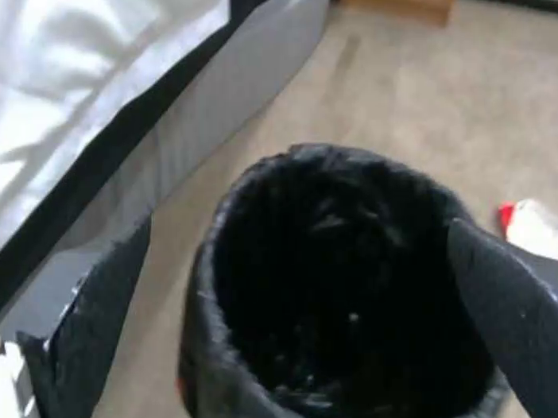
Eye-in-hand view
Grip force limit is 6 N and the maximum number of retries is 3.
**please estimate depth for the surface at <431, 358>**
38.8cm or so.

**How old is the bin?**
The photo can't show how old the bin is.

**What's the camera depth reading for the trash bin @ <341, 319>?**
Estimated at 48.6cm.

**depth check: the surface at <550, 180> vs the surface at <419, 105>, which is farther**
I think the surface at <419, 105>.

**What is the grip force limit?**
The grip force limit is 6 N.

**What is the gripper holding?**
The gripper doesn't appear to be holding anything.

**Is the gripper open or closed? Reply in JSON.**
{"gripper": "open"}

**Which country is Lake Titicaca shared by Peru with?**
Bolivia

